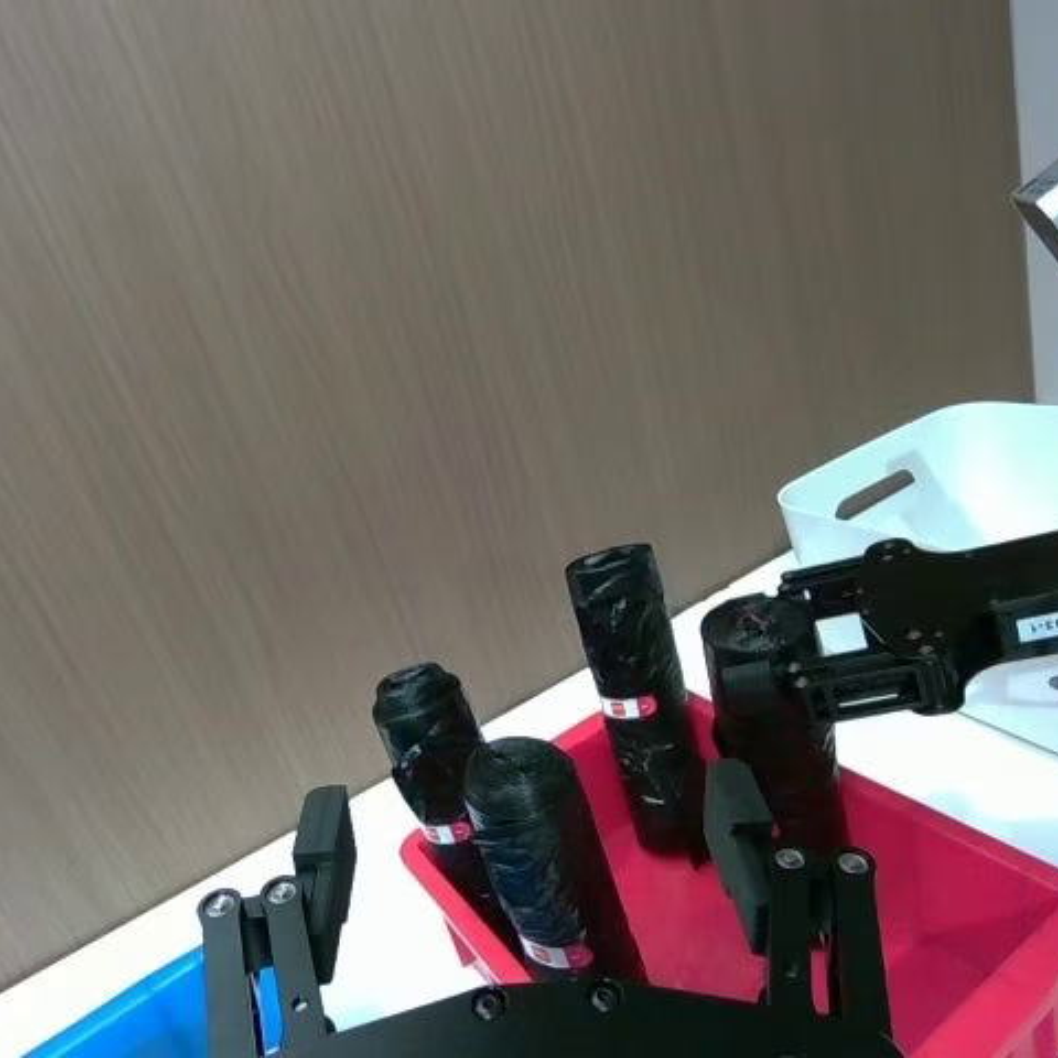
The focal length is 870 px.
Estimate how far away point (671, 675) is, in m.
0.442
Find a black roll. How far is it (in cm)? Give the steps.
Position in the image: (536, 836)
Opposite edges: (495, 886), (601, 849)
Span in pixels = √((601 − 495)² + (886 − 849)²) = 112 px
Physical span ≈ 4.1 cm
Distance from the camera = focal length × physical span ÷ span in pixels = 870 × 4.1 ÷ 112 = 31.8 cm
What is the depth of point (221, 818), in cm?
56.5
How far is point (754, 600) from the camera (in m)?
0.356
